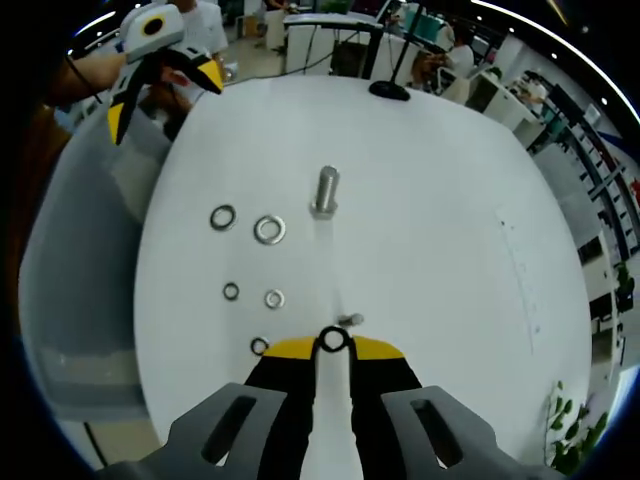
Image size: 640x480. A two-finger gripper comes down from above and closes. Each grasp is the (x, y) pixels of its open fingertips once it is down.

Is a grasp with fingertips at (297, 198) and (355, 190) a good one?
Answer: Yes

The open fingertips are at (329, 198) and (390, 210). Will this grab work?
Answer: No

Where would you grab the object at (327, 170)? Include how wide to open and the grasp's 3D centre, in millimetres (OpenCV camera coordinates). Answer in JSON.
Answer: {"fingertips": [[301, 182], [353, 198]], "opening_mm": 58, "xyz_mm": [-1, -57, 219]}

